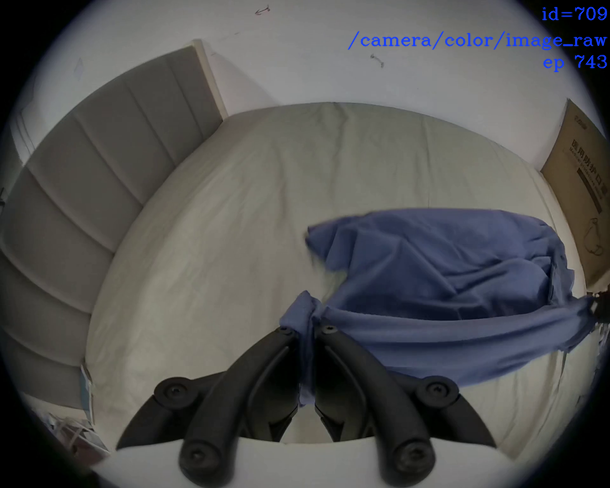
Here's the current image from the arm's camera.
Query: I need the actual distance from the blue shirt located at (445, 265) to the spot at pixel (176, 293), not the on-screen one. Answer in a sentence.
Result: The Euclidean distance from the blue shirt located at (445, 265) to the spot at pixel (176, 293) measures 0.349 m.
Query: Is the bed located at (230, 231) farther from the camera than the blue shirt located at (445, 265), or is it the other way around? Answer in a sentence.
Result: As for the bed located at (230, 231) and the blue shirt located at (445, 265), the farther away is the bed.
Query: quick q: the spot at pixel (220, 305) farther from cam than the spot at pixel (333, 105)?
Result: No
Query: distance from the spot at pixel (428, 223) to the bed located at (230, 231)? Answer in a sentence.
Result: The straight-line distance between the spot at pixel (428, 223) and the bed located at (230, 231) is 0.268 m.
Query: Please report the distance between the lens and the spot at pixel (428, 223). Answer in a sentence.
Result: By my estimate, the spot at pixel (428, 223) is 0.195 m from the camera.
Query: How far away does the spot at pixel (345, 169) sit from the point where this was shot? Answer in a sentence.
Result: In this image, the depth of the spot at pixel (345, 169) is roughly 0.278 m.
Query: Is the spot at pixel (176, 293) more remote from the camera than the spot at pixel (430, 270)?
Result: Yes
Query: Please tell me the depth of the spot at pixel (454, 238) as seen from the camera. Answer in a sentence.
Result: The distance between the lens and the spot at pixel (454, 238) is 0.186 m.
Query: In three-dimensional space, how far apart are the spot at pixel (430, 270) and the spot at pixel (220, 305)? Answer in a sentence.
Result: The distance from the spot at pixel (430, 270) to the spot at pixel (220, 305) is 0.241 m.
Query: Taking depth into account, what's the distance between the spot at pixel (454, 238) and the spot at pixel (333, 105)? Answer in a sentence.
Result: The 3D distance between the spot at pixel (454, 238) and the spot at pixel (333, 105) comes to 0.523 m.
